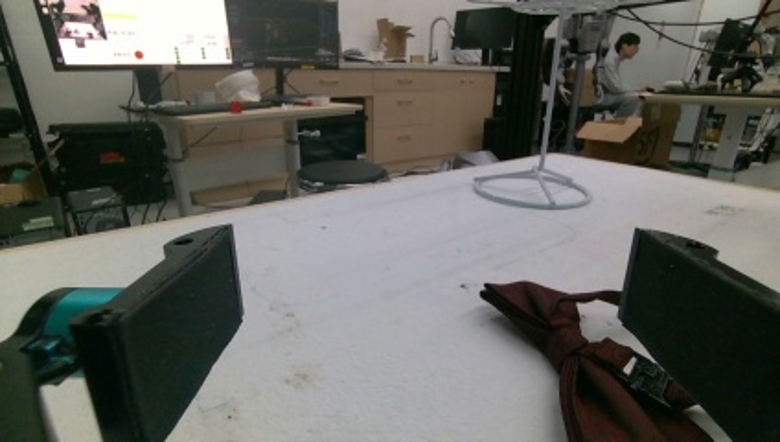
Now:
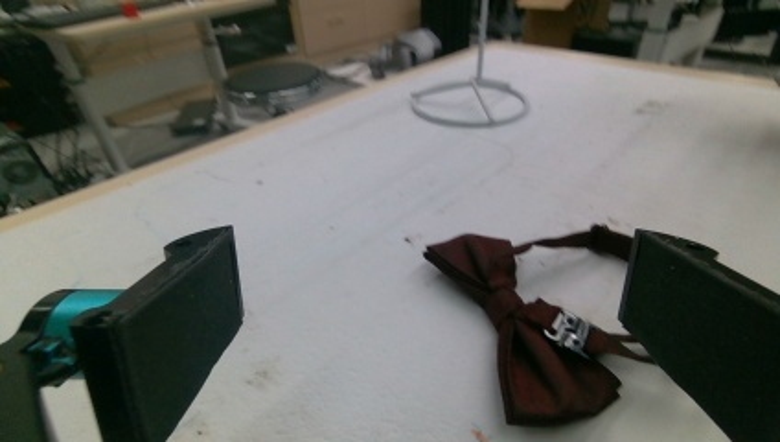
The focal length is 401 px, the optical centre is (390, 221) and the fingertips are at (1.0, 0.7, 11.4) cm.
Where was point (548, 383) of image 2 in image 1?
[622, 422]
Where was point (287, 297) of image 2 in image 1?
[337, 316]
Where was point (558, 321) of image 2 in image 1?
[631, 365]
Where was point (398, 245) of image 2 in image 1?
[453, 289]
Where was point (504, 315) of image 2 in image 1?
[568, 352]
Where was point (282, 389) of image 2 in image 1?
[320, 392]
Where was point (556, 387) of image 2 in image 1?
[632, 425]
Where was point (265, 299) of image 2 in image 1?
[314, 315]
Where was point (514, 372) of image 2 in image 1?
[580, 408]
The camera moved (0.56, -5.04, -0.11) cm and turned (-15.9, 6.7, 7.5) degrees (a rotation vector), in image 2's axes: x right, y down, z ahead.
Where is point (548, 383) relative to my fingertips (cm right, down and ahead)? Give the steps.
In image 1: (622, 422)
Lens distortion: small
Corrected for the turn = (622, 422) rotated by (15.9, -6.7, -7.5) degrees = (562, 266)
Disparity in y = 266 - 383 = -117 px
Pixels from centre = 266 - 221 = 45 px
Depth = (focal length * move down - pixels from centre * move ahead) / disparity = (401 * (-5.04) - 45 * (-0.11)) / (-117) = (-2021.04 - (-4.95)) / (-117) = -2016.09 / (-117) = 17.2 cm
Right of the camera = (x - centre x) * depth / focal length = (548 - 390) * 17.2 / 401 = 6.8 cm
Down from the camera = (y - centre y) * depth / focal length = (383 - 221) * 17.2 / 401 = 6.9 cm
From the fingertips = (right, down, depth) - fingertips = (6.8, 6.9, 17.2) - (1.0, 0.7, 11.4) = (5.8, 6.2, 5.8) cm
Would the fingertips close on that exact spot? no
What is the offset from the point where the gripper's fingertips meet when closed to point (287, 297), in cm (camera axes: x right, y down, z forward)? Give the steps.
In image 1: (337, 316)
Lens distortion: small
Corrected for the turn = (337, 316) rotated by (15.9, -6.7, -7.5) degrees = (296, 213)
Disparity in y = 213 - 297 = -84 px
Pixels from centre = 213 - 221 = -8 px
Depth = (focal length * move down - pixels from centre * move ahead) / disparity = (401 * (-5.04) - (-8) * (-0.11)) / (-84) = (-2021.04 - 0.88) / (-84) = -2021.92 / (-84) = 24.1 cm
Right of the camera = (x - centre x) * depth / focal length = (287 - 390) * 24.1 / 401 = -6.2 cm
Down from the camera = (y - centre y) * depth / focal length = (297 - 221) * 24.1 / 401 = 4.6 cm
From the fingertips = (right, down, depth) - fingertips = (-6.2, 4.6, 24.1) - (1.0, 0.7, 11.4) = (-7.2, 3.9, 12.7) cm
Would the fingertips close on that exact spot? no
